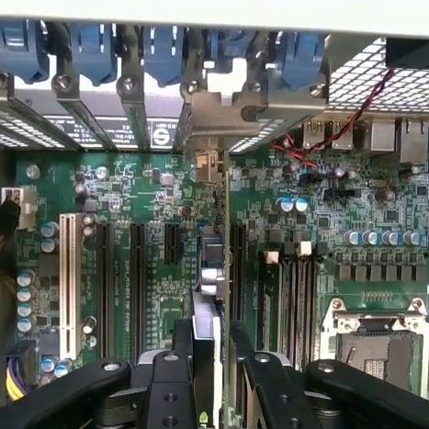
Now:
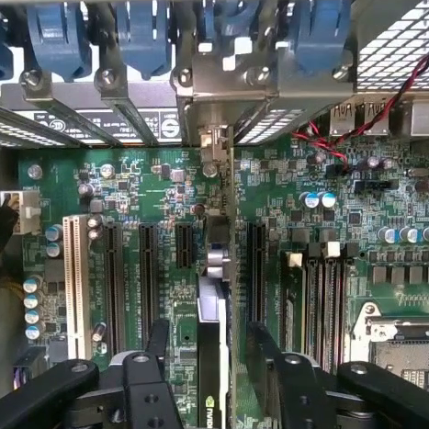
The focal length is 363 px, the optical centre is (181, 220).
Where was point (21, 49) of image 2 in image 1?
[55, 56]
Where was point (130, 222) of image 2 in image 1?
[122, 221]
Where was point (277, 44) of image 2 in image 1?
[267, 65]
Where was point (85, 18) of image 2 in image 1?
[114, 35]
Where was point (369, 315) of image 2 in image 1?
[336, 310]
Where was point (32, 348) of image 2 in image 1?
[22, 341]
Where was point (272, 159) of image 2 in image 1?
[252, 167]
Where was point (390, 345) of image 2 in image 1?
[354, 337]
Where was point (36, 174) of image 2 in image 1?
[34, 174]
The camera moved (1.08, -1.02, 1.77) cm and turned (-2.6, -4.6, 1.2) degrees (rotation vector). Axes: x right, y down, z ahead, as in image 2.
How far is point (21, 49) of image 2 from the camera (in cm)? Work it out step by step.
Same point in image 1: (55, 56)
Lens distortion: small
Corrected for the turn = (55, 56) rotated by (2.6, 4.6, -1.2) degrees = (81, 43)
Disparity in x = 81 - 21 = 60 px
Pixels from centre = 81 - 181 = -100 px
Depth = (focal length × move right - pixels from centre × move ahead) / disparity = (363 × 1.08 - (-100) × 1.77) / 60 = (392.04 - (-177)) / 60 = 569.04 / 60 = 9.5 cm
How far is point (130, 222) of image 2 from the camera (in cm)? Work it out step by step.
Same point in image 1: (122, 221)
Lens distortion: small
Corrected for the turn = (122, 221) rotated by (2.6, 4.6, -1.2) degrees = (151, 206)
Disparity in x = 151 - 130 = 21 px
Pixels from centre = 151 - 181 = -30 px
Depth = (focal length × move right - pixels from centre × move ahead) / disparity = (363 × 1.08 - (-30) × 1.77) / 21 = (392.04 - (-53.1)) / 21 = 445.14 / 21 = 21.2 cm
